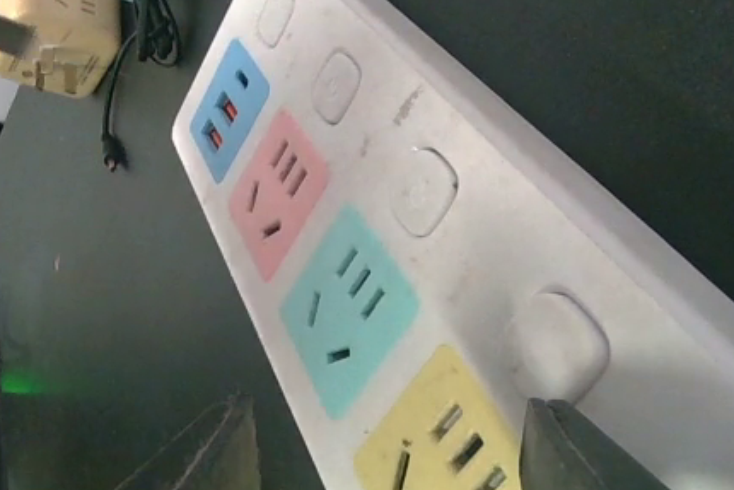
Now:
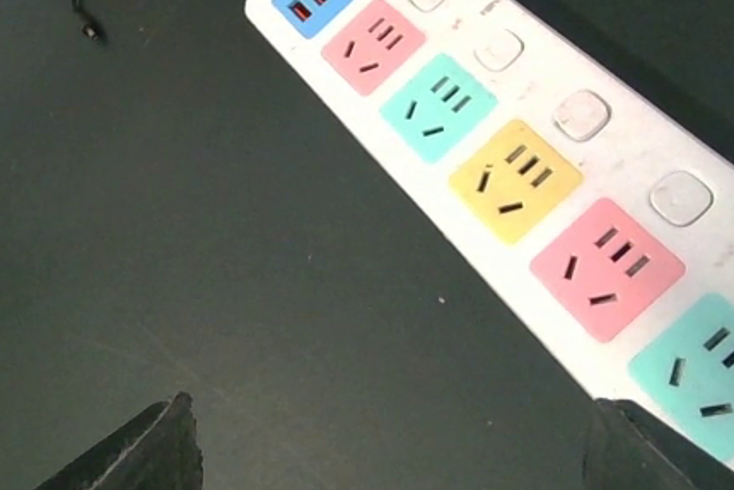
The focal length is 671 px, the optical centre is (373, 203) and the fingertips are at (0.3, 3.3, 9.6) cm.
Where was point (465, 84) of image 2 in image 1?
[376, 264]
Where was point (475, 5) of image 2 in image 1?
[387, 108]
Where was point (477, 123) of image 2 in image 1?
[391, 346]
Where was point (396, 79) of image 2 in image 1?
[298, 251]
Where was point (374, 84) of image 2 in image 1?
[276, 260]
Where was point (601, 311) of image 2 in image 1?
out of view
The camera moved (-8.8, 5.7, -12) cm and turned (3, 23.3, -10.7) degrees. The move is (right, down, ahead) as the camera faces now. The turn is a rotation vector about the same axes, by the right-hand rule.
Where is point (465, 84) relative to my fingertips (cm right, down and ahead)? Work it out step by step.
Same point in image 1: (376, 264)
Lens distortion: small
Without the rotation = (376, 264) rotated by (-3, -23.3, 10.7) degrees = (72, 279)
Parallax in x = 72 − 465 = -393 px
Pixels from centre = 72 − 373 = -301 px
Depth = (focal length × move right − pixels from centre × move ahead) ÷ parallax = (671 × (-8.8) − (-301) × (-12)) ÷ (-393) = (-5904.8 − 3612) ÷ (-393) = -9516.8 ÷ (-393) = 24.2 cm
Right of the camera = (x − centre x) × depth ÷ focal length = (465 − 373) × 24.2 ÷ 671 = 3.3 cm
Down from the camera = (y − centre y) × depth ÷ focal length = (84 − 203) × 24.2 ÷ 671 = -4.3 cm
Offset = (right, down, depth) − fingertips = (3.3, -4.3, 24.2) − (0.3, 3.3, 9.6) = (3.0, -7.6, 14.6) cm
Between the fingers? no
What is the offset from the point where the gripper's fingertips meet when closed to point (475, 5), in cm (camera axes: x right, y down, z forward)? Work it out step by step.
Same point in image 1: (387, 108)
Lens distortion: small
Without the rotation = (387, 108) rotated by (-3, -23.3, 10.7) degrees = (119, 116)
Parallax in x = 119 − 475 = -356 px
Pixels from centre = 119 − 373 = -254 px
Depth = (focal length × move right − pixels from centre × move ahead) ÷ parallax = (671 × (-8.8) − (-254) × (-12)) ÷ (-356) = (-5904.8 − 3048) ÷ (-356) = -8952.8 ÷ (-356) = 25.1 cm
Right of the camera = (x − centre x) × depth ÷ focal length = (475 − 373) × 25.1 ÷ 671 = 3.8 cm
Down from the camera = (y − centre y) × depth ÷ focal length = (5 − 203) × 25.1 ÷ 671 = -7.4 cm
Offset = (right, down, depth) − fingertips = (3.8, -7.4, 25.1) − (0.3, 3.3, 9.6) = (3.5, -10.7, 15.5) cm
Between the fingers? no
